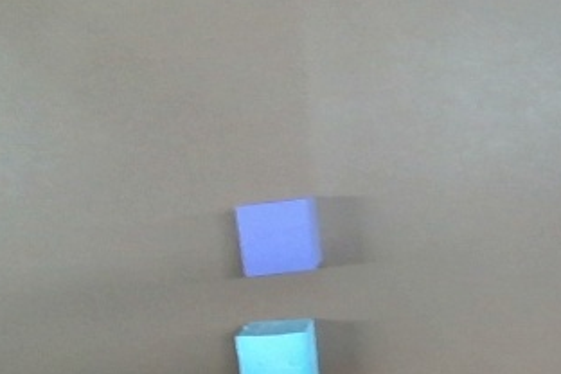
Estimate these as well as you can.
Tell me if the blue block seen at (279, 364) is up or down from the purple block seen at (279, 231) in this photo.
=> down
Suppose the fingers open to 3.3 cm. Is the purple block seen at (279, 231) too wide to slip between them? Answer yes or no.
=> yes
